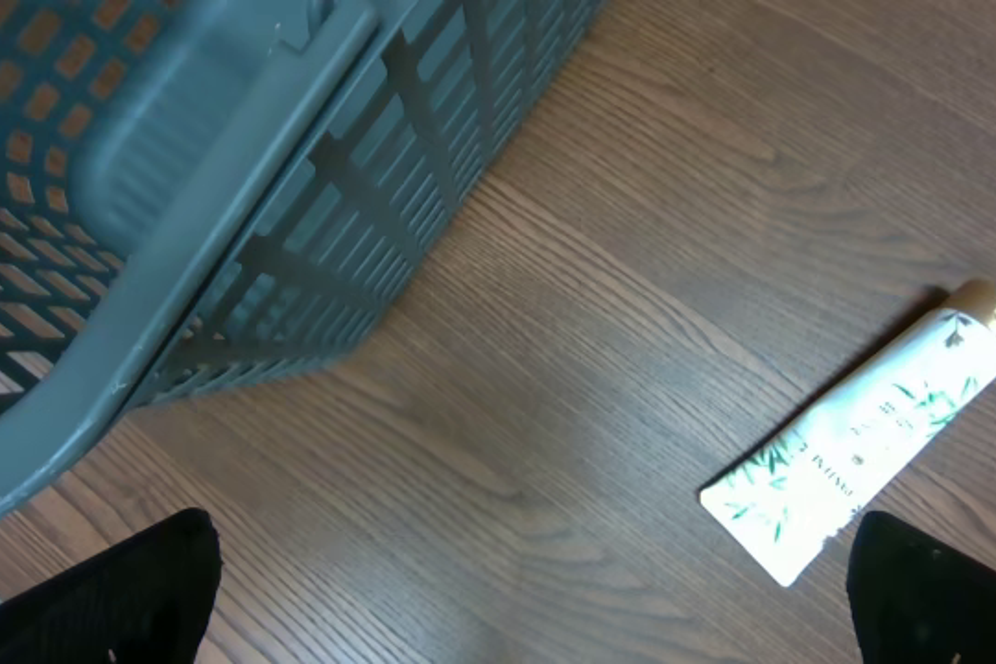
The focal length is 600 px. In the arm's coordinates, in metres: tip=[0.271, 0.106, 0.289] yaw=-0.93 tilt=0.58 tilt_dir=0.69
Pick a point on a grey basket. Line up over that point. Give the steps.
Grey basket: at (213, 157)
Going straight down, the gripper lands at: (536, 440)
Offset right in the picture ≈ -0.074 m
Offset up in the picture ≈ 0.079 m
Picture right, in the arm's axes = (cos(yaw), sin(yaw)) = (cos(-0.93), sin(-0.93)) = (0.598, -0.802)
Picture up, in the arm's axes = (-sin(yaw), cos(yaw)) = (0.802, 0.598)
Move = offset right × picture right + offset up × picture up = -0.074 × (0.598, -0.802) + 0.079 × (0.802, 0.598) = (0.019, 0.107) m
Goal = tip + move = (0.271, 0.106) + (0.019, 0.107) = (0.290, 0.213) m
Distance to move = √(0.019² + 0.107²) = 0.109 m
Lined up before the move (within 0.02 m)? 0.109 ≥ 0.02, so no
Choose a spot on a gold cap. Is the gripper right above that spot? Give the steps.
Gold cap: at (984, 297)
Going straight down, the gripper lands at: (536, 440)
Offset right in the picture ≈ 0.262 m
Offset up in the picture ≈ 0.088 m
Picture right, in the arm's axes = (cos(yaw), sin(yaw)) = (cos(-0.93), sin(-0.93)) = (0.598, -0.802)
Picture up, in the arm's axes = (-sin(yaw), cos(yaw)) = (0.802, 0.598)
Move = offset right × picture right + offset up × picture up = 0.262 × (0.598, -0.802) + 0.088 × (0.802, 0.598) = (0.227, -0.158) m
Goal = tip + move = (0.271, 0.106) + (0.227, -0.158) = (0.498, -0.052) m
Distance to move = √(0.227² + (-0.158)²) = 0.277 m
Lined up (within 0.02 m)? 0.277 ≥ 0.02, so no
